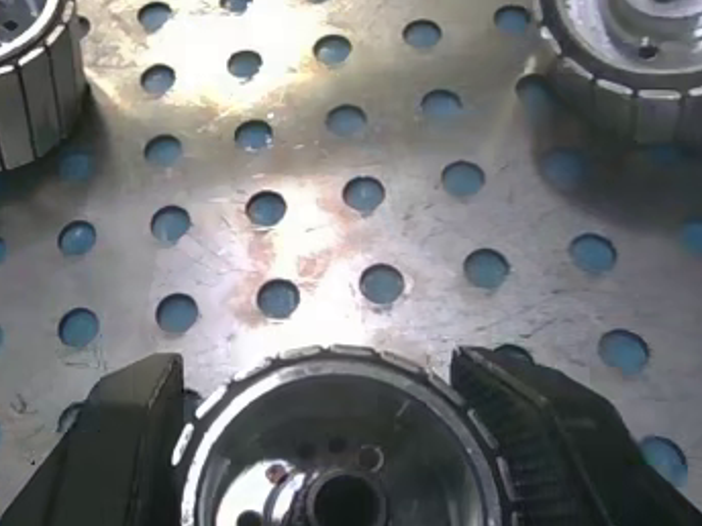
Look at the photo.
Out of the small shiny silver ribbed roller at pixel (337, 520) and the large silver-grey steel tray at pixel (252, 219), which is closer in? small shiny silver ribbed roller
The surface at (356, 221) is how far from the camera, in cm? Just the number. 12.9
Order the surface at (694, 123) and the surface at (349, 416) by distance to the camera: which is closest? surface at (349, 416)
